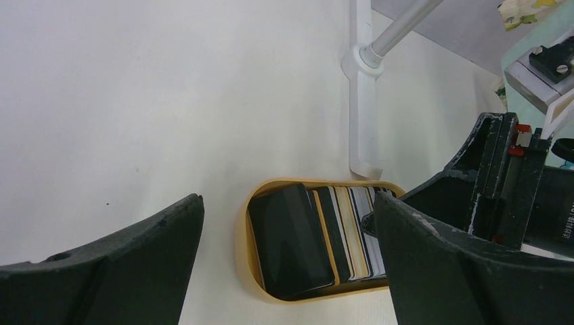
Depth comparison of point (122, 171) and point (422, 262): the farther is point (122, 171).
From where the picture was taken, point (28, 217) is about 0.21 meters away.
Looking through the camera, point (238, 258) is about 0.24 meters away.
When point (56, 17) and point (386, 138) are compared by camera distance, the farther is point (386, 138).
